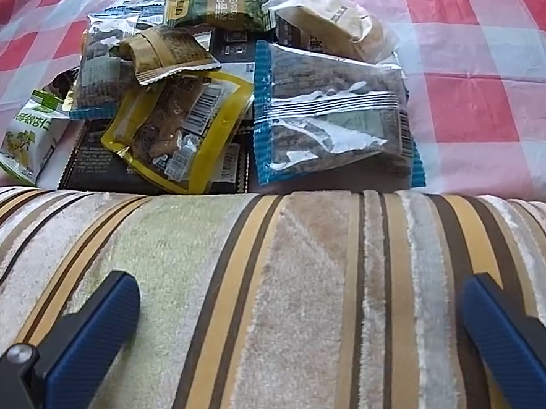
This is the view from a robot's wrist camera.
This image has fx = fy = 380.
(1) Direction check: does moving the yellow-edged pouch to the blue-trimmed bag seen at (332, 113) mean going left or right in the image?
a: right
b: left
Solution: a
(2) Is the blue-trimmed bag seen at (332, 113) under 0.098 m across?
a: Yes
b: No
Solution: a
